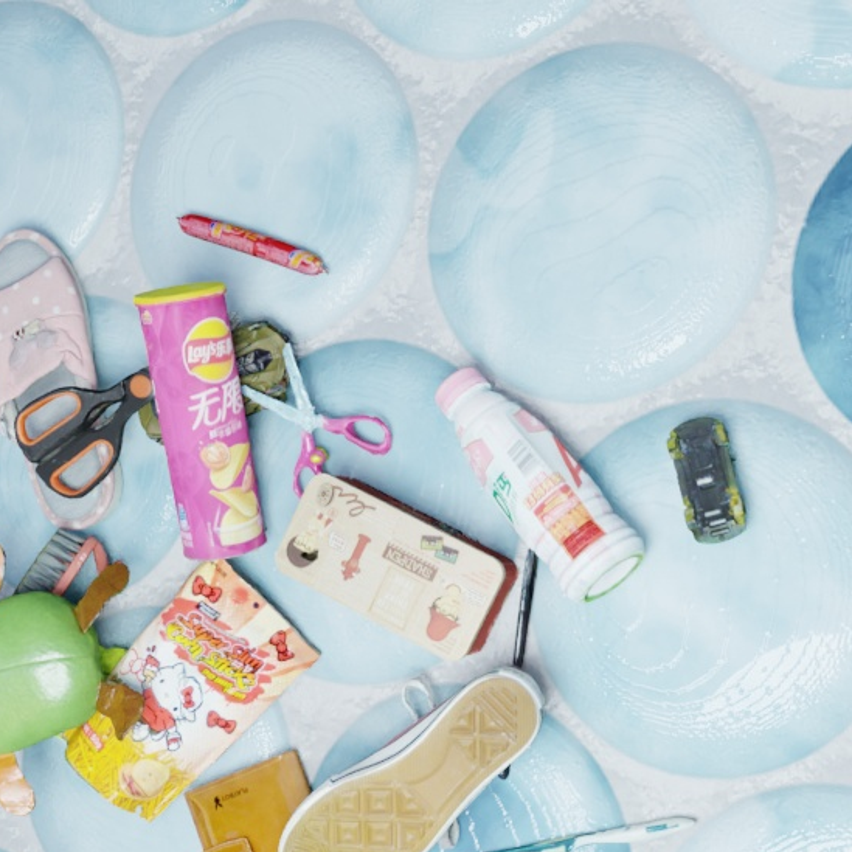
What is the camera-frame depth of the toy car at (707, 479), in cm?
101.3
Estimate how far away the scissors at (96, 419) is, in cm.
117.5
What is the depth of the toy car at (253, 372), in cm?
117.7
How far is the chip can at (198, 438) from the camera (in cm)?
112.1
